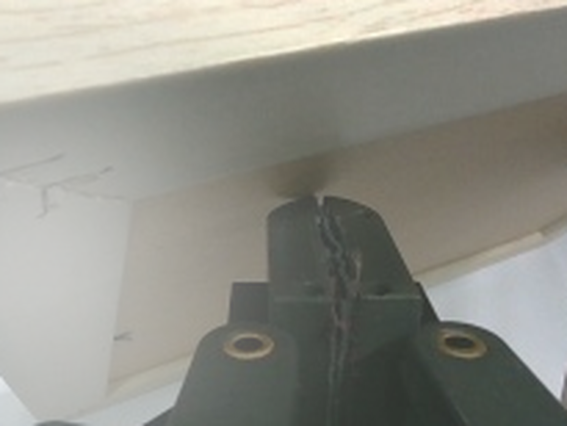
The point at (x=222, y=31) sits 7.4 cm from the camera.
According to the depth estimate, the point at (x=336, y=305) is 8.0 cm from the camera.
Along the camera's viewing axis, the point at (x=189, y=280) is 13.4 cm out.
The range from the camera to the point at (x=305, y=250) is 9.0 cm.
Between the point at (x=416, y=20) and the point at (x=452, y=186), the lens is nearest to the point at (x=416, y=20).
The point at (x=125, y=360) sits 18.6 cm from the camera.
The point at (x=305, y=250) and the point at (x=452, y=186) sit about 8.8 cm from each other.
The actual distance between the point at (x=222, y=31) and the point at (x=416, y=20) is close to 2.7 cm.
